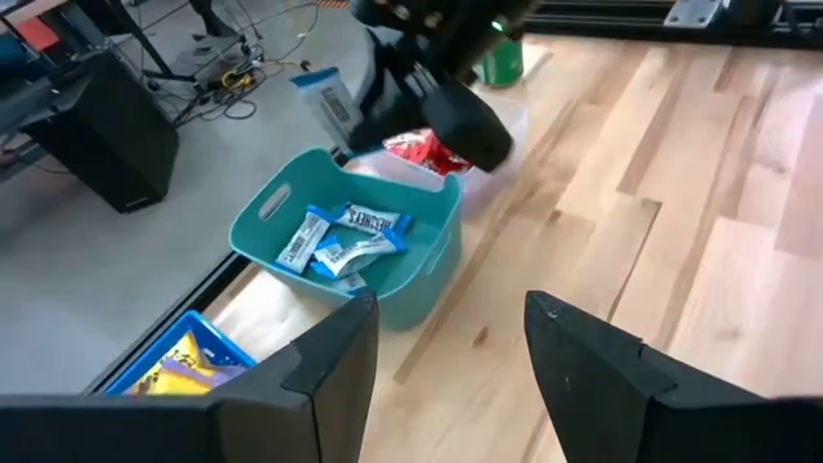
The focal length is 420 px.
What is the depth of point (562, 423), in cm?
8.4
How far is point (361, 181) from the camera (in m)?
0.445
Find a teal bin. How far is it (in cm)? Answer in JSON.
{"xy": [322, 185], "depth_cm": 46.2}
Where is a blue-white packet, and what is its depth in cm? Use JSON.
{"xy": [336, 265], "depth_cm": 38.9}
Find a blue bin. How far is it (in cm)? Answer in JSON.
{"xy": [224, 354], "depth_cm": 35.2}
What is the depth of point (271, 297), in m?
0.433
